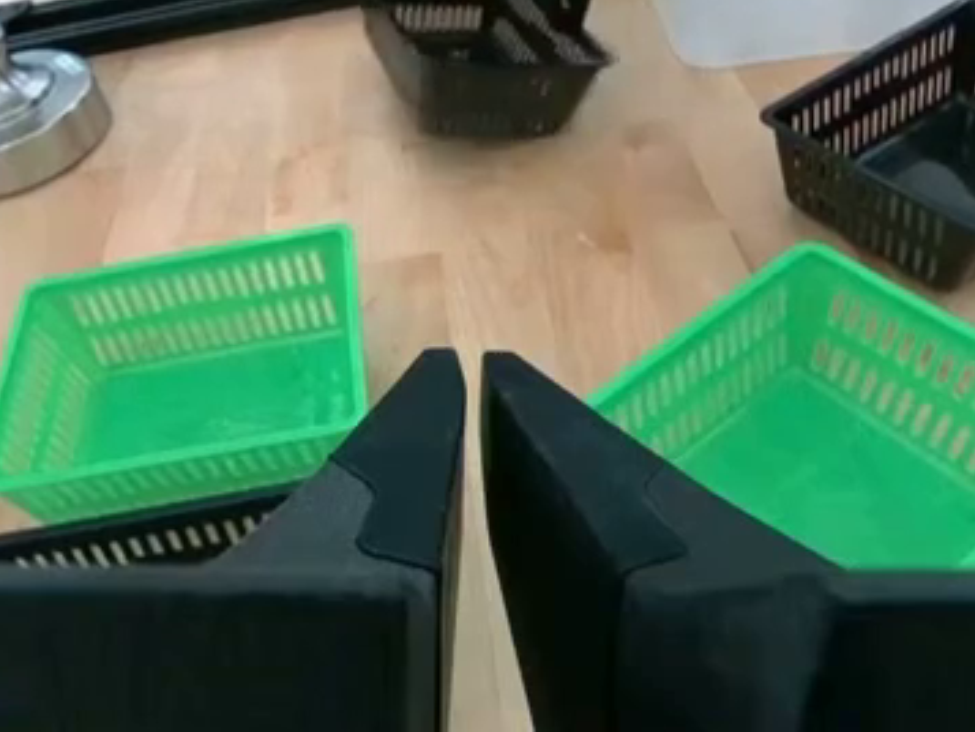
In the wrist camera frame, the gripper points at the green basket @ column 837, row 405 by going down.
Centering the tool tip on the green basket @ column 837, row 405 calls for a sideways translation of 163 mm to the right.
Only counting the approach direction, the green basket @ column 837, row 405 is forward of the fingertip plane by 204 mm.
